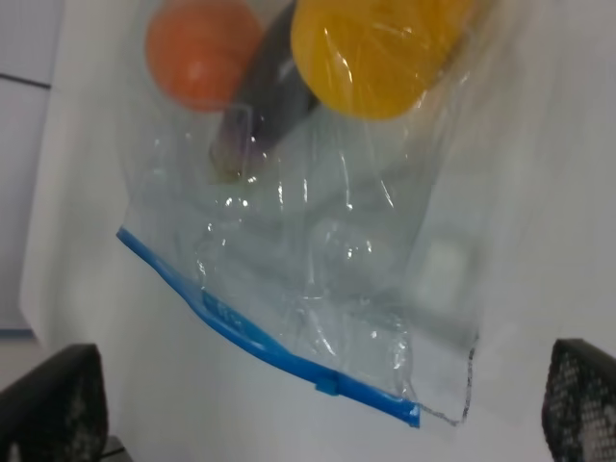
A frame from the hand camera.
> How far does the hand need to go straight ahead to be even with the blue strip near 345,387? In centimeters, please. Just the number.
11.1
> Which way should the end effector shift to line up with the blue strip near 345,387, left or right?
right
